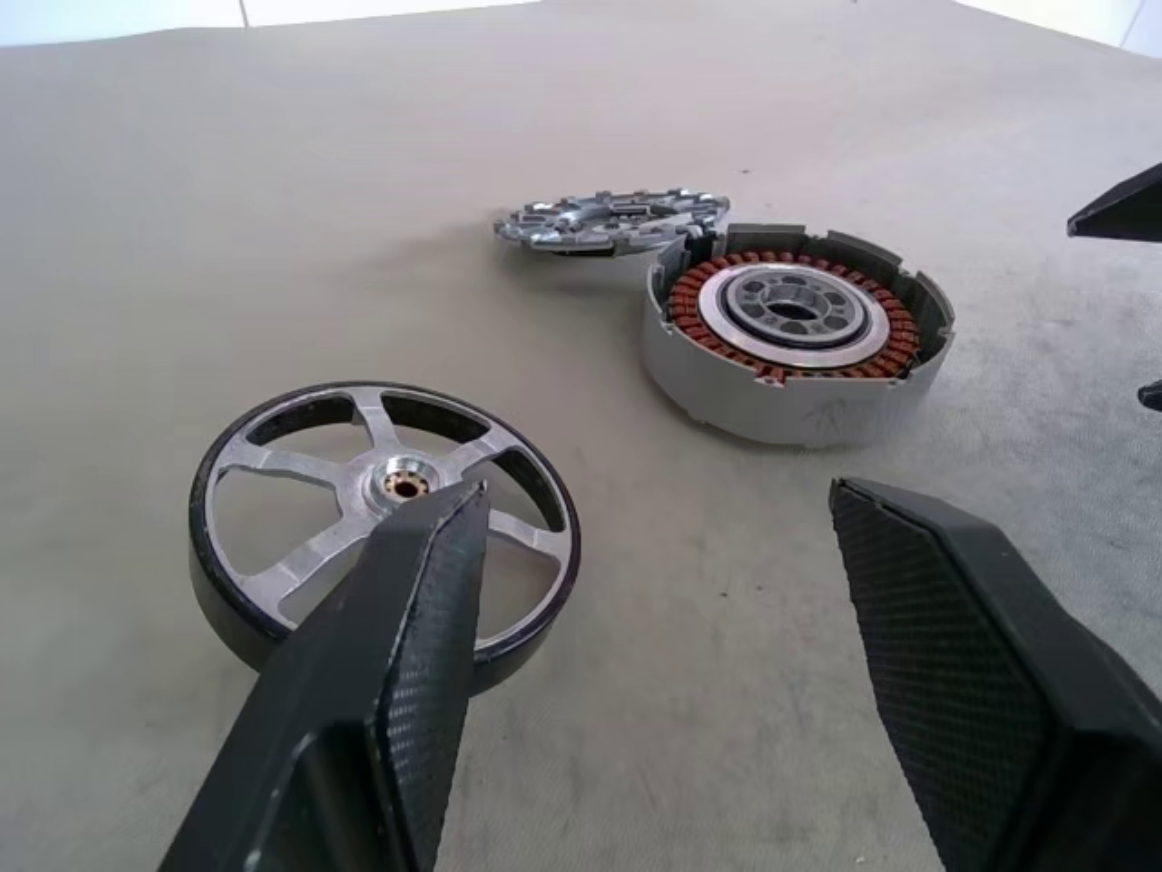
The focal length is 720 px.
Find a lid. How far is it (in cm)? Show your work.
Location: (603, 226)
Edge pixels: (494, 226), (717, 220)
Size in pixels = sqrt((717 - 494)^2 + (226 - 220)^2) = 223 px
Real size: about 8.4 cm
Depth = focal length * real size / size in pixels = 720 * 8.4 / 223 = 27.1 cm
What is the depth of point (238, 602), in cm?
12.3
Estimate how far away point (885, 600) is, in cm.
8.8
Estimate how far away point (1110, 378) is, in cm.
24.5
